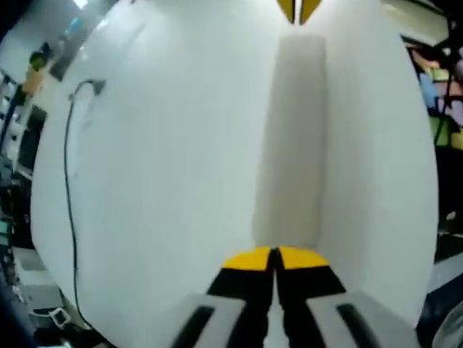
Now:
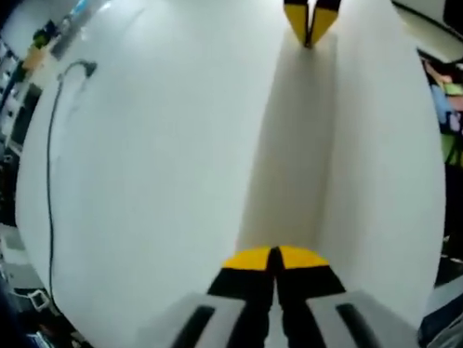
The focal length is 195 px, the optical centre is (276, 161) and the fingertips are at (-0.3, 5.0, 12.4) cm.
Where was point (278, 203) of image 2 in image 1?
[282, 201]
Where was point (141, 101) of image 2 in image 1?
[150, 113]
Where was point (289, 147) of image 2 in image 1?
[289, 146]
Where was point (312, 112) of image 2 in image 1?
[307, 110]
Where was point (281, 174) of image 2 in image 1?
[283, 173]
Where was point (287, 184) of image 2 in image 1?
[290, 182]
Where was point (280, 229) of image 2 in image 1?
[288, 227]
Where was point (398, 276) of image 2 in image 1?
[397, 268]
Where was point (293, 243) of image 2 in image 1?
[298, 240]
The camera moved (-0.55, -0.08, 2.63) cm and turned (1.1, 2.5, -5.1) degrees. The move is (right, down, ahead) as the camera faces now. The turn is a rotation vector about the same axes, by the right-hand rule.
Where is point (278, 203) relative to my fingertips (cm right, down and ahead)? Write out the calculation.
Match in image 1: (282, 201)
Lens distortion: small
Corrected for the turn = (282, 201) rotated by (-1.1, -2.5, 5.1) degrees = (270, 205)
Shift in x = 270 - 278 = -8 px, too small to triangulate
Depth ≈ 14.1 cm
Right of the camera = (x - centre x) × depth / focal length = (278 - 276) × 14.1 / 195 = 0.1 cm
Down from the camera = (y - centre y) × depth / focal length = (203 - 161) × 14.1 / 195 = 3.0 cm
Offset = (right, down, depth) - fingertips = (0.1, 3.0, 14.1) - (-0.3, 5.0, 12.4) = (0.4, -2.0, 1.7) cm
Between the fingers? no
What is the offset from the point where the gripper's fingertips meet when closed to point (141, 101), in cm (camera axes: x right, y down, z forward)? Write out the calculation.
Match in image 1: (150, 113)
Lens distortion: too large to triangulate
Depth ≈ 19.1 cm
Right of the camera ≈ -16.8 cm
Down from the camera ≈ -7.4 cm
Offset = (right, down, depth) - fingertips = (-16.8, -7.4, 19.1) - (-0.3, 5.0, 12.4) = (-16.5, -12.4, 6.7) cm
Between the fingers? no
